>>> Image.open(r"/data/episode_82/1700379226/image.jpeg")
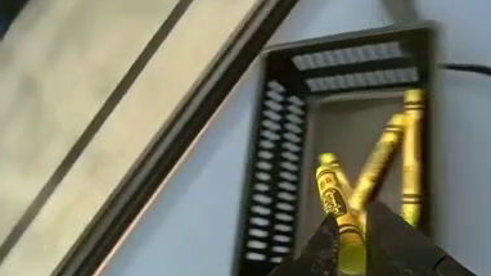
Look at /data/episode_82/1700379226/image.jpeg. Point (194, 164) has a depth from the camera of 33.9 cm.
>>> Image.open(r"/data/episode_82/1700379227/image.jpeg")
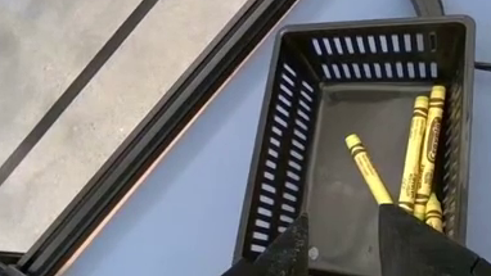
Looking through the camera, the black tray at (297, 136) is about 26.3 cm away.
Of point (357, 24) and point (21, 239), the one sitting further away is point (21, 239).
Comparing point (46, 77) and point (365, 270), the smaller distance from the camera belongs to point (365, 270).
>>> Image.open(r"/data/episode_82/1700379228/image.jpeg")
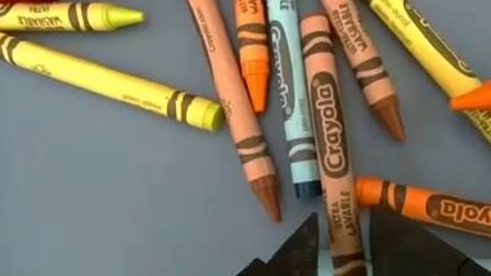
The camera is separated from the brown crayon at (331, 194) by 10.5 cm.
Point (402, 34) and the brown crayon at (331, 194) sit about 4.8 cm from each other.
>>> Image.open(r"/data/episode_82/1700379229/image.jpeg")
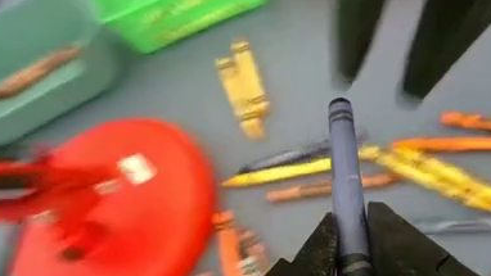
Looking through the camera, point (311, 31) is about 36.0 cm away.
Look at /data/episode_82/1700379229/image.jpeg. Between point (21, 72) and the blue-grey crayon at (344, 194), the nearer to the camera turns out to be the blue-grey crayon at (344, 194).
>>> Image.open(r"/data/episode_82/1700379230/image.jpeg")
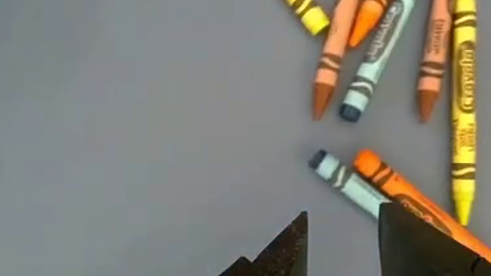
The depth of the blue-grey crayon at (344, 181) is 15.3 cm.
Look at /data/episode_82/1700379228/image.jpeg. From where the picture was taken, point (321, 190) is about 11.3 cm away.
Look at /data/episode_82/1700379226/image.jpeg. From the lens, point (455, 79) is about 25.4 cm away.
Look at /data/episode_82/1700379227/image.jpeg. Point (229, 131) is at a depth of 31.1 cm.
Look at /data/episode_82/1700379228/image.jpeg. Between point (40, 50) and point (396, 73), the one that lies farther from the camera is point (40, 50).
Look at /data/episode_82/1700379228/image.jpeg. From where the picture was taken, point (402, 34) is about 11.0 cm away.
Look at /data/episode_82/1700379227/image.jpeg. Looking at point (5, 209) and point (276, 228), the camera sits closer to point (276, 228).
